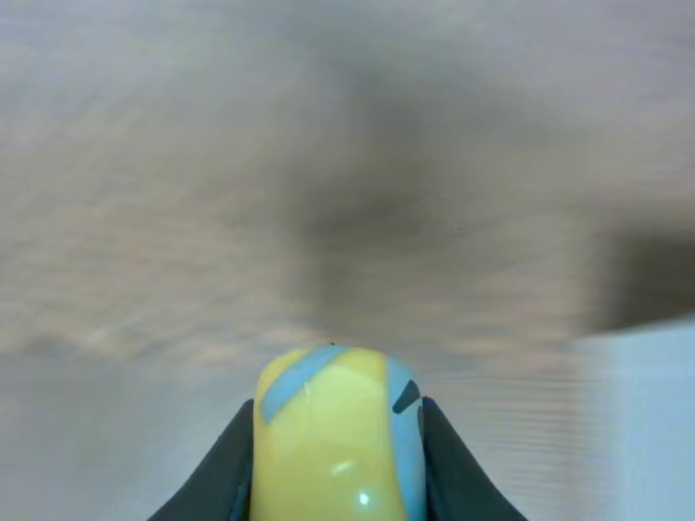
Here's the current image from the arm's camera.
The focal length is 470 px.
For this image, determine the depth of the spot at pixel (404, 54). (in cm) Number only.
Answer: 30.1
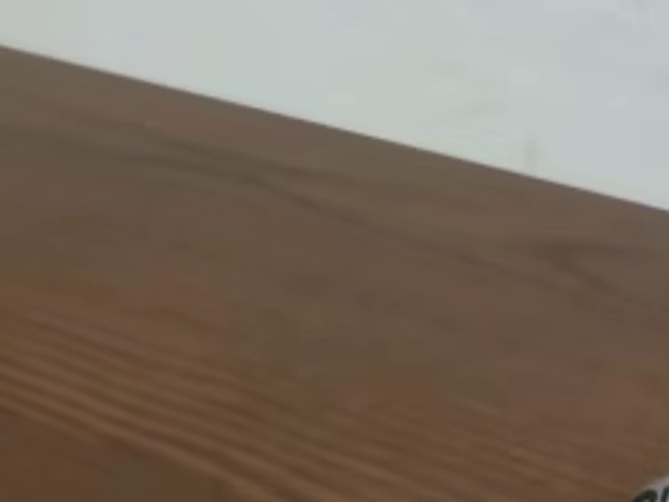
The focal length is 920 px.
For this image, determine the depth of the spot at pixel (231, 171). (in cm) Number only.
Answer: 56.8
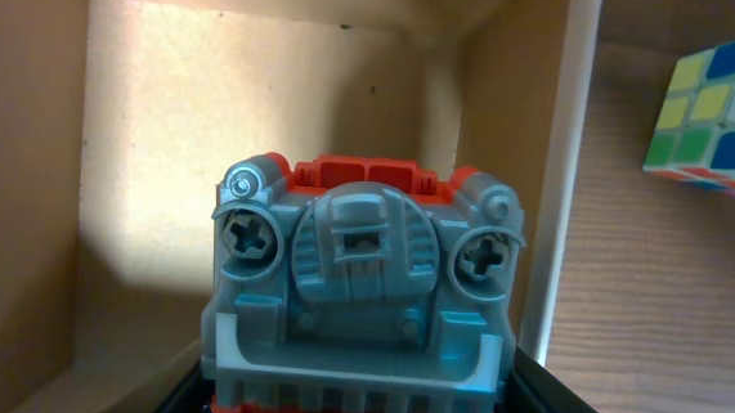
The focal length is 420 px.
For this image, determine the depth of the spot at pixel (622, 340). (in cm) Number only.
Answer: 21.9
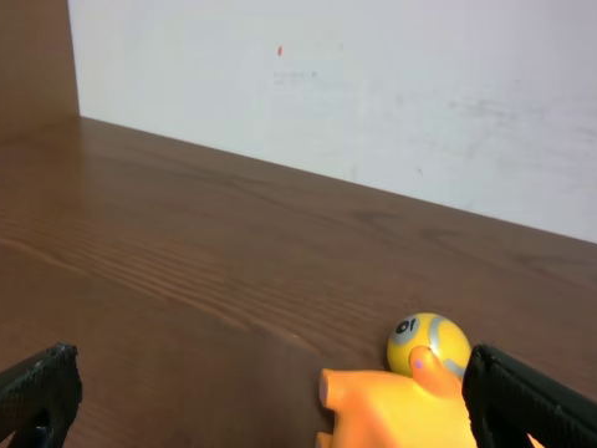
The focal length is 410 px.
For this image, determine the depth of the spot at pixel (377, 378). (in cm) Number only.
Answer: 23.3
